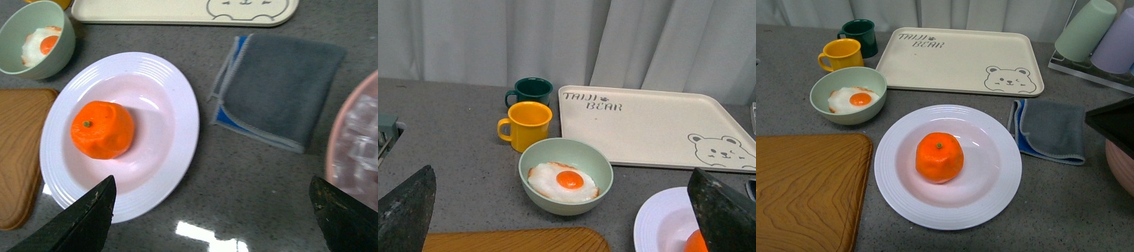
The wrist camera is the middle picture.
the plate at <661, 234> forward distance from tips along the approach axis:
7 inches
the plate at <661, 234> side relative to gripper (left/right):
Right
